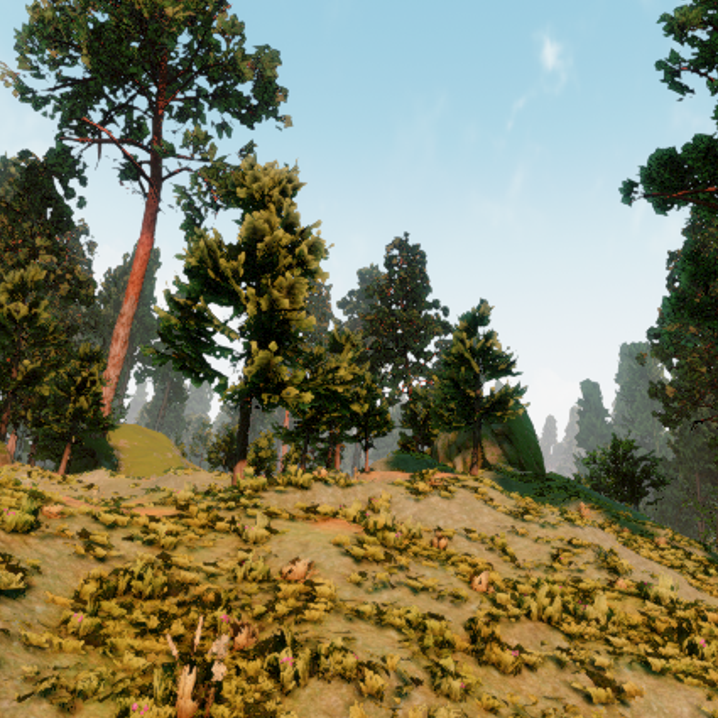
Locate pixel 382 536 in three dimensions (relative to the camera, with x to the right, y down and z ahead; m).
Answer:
(0.42, 3.15, 9.45)

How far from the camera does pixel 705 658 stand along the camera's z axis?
7927mm

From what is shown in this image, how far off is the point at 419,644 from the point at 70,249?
88.0m

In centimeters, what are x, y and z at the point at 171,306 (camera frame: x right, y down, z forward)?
(-546, -150, 1585)

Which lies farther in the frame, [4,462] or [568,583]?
[4,462]

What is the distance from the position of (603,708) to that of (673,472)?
3279 inches

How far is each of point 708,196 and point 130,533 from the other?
20995 mm

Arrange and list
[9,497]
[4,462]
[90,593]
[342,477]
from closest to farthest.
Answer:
[90,593]
[9,497]
[342,477]
[4,462]

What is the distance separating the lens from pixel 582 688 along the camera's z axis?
665 cm

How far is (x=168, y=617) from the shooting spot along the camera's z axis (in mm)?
6356

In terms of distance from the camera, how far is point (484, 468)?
25.1 m

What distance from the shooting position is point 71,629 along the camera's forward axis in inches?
213

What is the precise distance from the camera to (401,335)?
50.9m

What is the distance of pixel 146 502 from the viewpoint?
38.4 feet

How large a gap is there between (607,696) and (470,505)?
694 cm

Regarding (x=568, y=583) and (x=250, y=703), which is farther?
(x=568, y=583)

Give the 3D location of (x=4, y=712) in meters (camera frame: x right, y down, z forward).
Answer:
(-2.78, 2.77, 4.16)

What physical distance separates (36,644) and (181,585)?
8.15ft

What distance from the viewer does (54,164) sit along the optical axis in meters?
49.1

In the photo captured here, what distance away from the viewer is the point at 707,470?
240 ft

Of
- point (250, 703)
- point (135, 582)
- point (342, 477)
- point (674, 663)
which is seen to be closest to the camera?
point (250, 703)

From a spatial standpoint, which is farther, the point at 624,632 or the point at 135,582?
the point at 624,632

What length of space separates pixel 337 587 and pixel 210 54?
51251 mm
